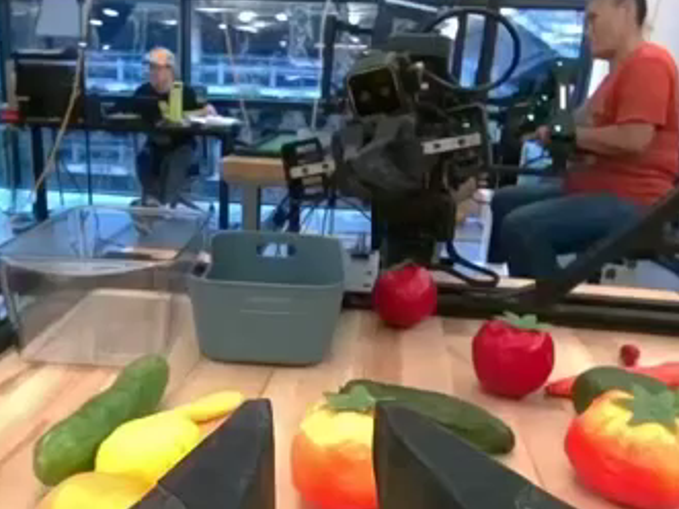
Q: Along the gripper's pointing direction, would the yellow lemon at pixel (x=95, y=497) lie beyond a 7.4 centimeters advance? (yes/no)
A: Yes
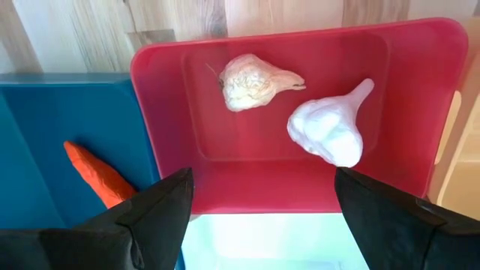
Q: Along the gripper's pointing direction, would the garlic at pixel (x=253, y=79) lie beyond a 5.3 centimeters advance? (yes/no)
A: Yes
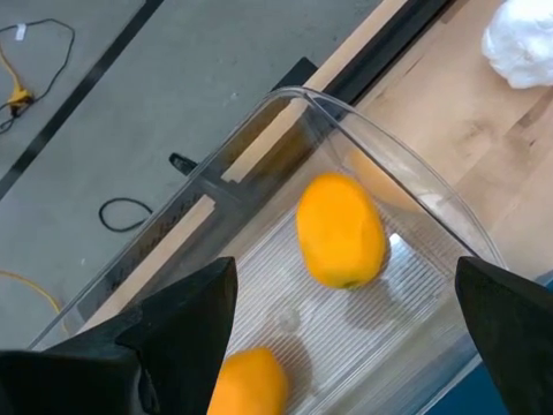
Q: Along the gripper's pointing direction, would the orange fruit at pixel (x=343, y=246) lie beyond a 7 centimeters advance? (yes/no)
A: Yes
